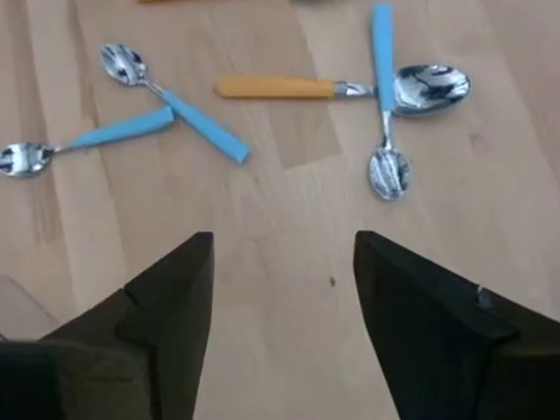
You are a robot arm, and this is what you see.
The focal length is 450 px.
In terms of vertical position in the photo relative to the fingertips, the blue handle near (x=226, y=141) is further up.
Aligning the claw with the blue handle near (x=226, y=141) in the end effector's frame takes 2.1 cm to the left and 4.7 cm down.
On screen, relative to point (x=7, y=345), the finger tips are higher.
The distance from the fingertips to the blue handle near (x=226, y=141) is 24.9 cm.
